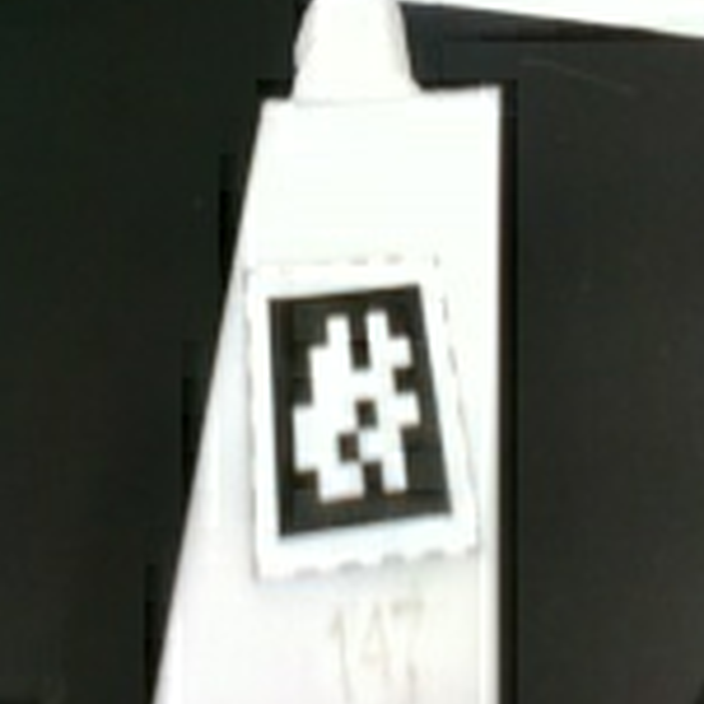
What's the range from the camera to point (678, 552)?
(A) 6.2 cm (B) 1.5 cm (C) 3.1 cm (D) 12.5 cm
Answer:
D
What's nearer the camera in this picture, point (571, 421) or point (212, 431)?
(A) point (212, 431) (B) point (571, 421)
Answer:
A
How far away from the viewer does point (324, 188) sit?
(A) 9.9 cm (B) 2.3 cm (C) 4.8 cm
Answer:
A
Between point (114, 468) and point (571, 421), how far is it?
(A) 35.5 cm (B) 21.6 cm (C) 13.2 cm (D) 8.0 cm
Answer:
D
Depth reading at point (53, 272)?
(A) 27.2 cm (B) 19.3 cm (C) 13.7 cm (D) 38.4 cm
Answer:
C
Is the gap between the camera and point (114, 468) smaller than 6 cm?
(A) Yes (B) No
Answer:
B
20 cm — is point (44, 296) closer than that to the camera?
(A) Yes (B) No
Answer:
A
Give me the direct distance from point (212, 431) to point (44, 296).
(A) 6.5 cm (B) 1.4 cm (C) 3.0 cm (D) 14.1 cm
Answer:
A
